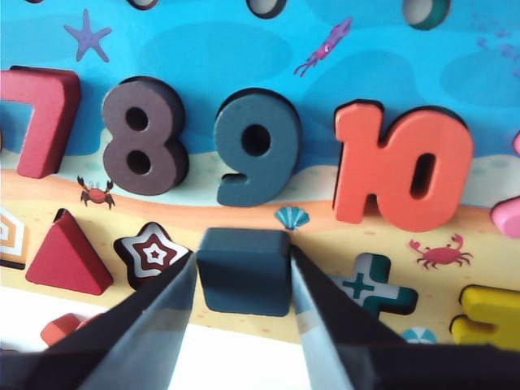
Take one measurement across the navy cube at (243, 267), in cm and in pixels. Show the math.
Physical size ≈ 2.9 cm
Opposite edges: (242, 313), (245, 228)
Apparent size = √((245 - 242)² + (313 - 228)²) = 85 px
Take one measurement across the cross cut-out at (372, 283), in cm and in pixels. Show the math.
Physical size ≈ 2.8 cm
Opposite edges: (355, 263), (398, 313)
Apparent size = √((398 - 355)² + (313 - 263)²) = 66 px
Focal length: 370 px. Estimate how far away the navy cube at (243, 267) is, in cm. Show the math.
Depth = focal length × physical size / apparent size = 370 × 2.9 / 85 = 12.6 cm
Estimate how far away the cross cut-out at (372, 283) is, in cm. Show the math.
Depth = focal length × physical size / apparent size = 370 × 2.8 / 66 = 15.7 cm
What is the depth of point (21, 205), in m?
0.17
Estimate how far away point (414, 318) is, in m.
0.15
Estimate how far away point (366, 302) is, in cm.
15.5
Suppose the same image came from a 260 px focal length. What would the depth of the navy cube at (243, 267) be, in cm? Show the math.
Depth = focal length × physical size / apparent size = 260 × 2.9 / 85 = 8.9 cm
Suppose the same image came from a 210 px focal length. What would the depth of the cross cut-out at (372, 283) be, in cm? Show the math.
Depth = focal length × physical size / apparent size = 210 × 2.8 / 66 = 8.9 cm
